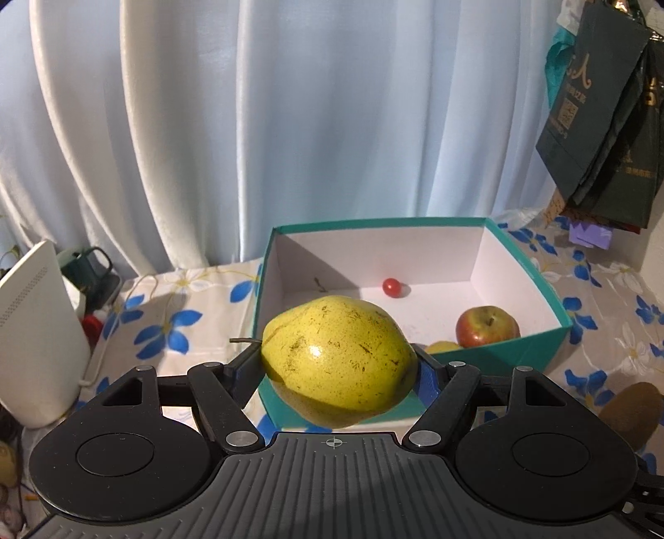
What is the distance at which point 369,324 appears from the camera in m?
0.112

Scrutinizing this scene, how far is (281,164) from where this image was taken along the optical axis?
42.6 centimetres

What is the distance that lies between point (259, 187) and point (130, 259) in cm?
25.4

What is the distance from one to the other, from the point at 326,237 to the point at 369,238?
5.4 cm

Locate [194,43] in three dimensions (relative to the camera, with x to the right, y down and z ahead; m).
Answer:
(-0.176, -0.295, 0.287)

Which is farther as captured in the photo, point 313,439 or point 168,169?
point 168,169

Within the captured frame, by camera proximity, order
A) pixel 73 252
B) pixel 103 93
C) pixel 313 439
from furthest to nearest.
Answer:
pixel 73 252
pixel 103 93
pixel 313 439

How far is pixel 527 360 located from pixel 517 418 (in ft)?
0.738

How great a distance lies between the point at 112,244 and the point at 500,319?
0.599 metres

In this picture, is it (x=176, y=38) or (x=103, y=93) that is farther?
(x=103, y=93)

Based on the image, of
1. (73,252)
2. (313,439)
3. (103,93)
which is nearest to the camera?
(313,439)

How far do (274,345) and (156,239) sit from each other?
1.489 feet

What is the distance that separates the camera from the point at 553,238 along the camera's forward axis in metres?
0.533

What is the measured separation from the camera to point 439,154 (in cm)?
49.5

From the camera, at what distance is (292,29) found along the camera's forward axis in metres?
0.308

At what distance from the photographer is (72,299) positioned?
35.1 cm

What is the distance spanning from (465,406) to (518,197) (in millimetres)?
649

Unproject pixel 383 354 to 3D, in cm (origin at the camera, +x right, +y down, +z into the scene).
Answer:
(1.8, 2.9, 10.7)

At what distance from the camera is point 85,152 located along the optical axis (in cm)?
31.6

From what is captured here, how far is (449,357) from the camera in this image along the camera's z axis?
213 millimetres

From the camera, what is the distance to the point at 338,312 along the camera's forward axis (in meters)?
0.115

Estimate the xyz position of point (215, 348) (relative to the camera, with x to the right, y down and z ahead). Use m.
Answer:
(-0.143, 0.091, 0.355)

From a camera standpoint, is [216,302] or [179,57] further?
[216,302]
